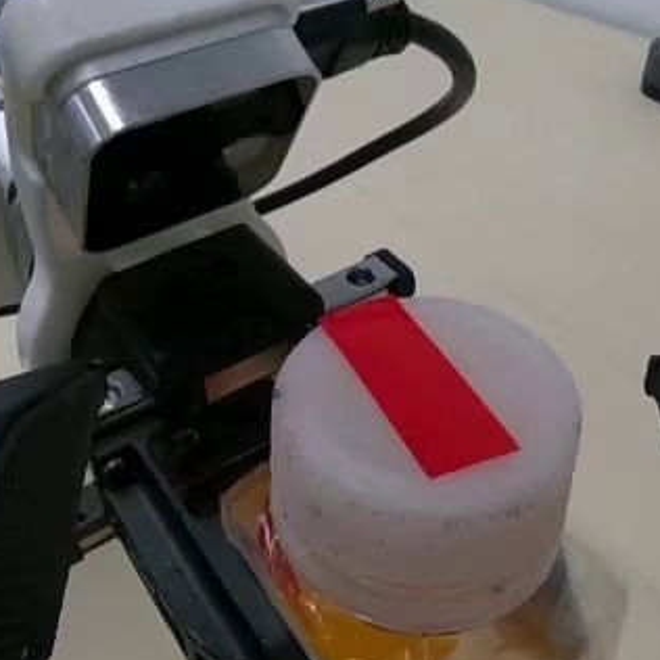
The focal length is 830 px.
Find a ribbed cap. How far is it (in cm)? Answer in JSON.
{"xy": [420, 544], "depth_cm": 9.3}
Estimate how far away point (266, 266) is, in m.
0.160
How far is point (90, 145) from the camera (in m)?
0.112
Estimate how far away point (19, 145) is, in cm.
13.2
